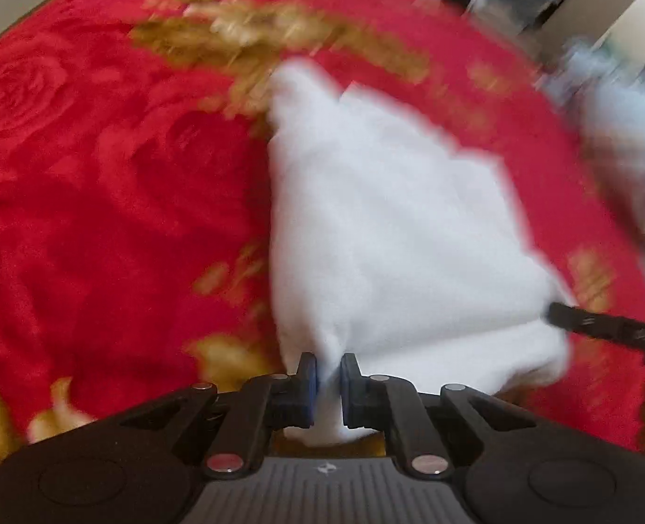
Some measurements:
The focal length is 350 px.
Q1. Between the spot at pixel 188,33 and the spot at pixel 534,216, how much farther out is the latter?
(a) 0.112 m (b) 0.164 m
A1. (a) 0.112 m

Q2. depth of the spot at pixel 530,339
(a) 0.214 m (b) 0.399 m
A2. (a) 0.214 m

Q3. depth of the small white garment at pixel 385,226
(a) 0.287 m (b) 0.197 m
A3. (b) 0.197 m

